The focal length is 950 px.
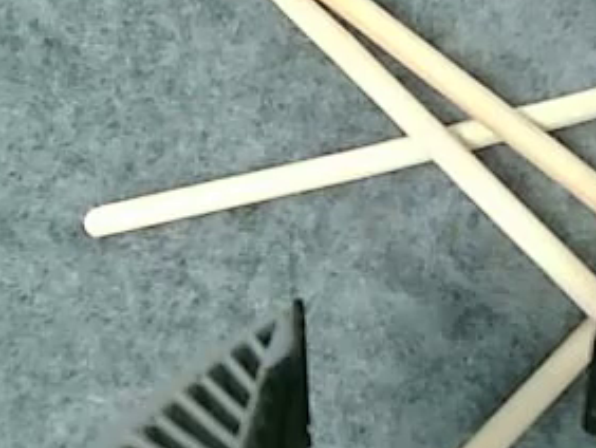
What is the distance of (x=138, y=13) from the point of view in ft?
0.589

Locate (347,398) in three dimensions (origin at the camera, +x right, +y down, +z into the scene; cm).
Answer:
(0.8, 2.9, 15.8)

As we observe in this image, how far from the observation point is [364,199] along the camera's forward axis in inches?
6.47

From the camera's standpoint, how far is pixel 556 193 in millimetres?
159

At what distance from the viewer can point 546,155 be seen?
15.7cm

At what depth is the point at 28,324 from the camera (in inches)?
6.70

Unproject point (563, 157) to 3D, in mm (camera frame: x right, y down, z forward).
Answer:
(44, -11, 156)

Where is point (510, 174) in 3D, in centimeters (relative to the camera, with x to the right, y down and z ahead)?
(3.6, -0.9, 16.1)

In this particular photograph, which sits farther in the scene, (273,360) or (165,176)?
(165,176)

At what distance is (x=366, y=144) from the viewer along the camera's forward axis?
16.7 cm

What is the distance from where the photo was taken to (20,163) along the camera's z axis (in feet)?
0.581

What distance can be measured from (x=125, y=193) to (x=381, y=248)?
0.046m

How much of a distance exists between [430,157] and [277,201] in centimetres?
2.8

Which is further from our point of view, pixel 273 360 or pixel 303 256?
pixel 303 256

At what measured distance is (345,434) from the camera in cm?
15.7

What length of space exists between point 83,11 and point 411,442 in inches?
3.86

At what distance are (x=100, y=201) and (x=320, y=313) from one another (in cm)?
4.4

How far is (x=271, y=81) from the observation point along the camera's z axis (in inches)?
6.79

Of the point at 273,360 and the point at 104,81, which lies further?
the point at 104,81
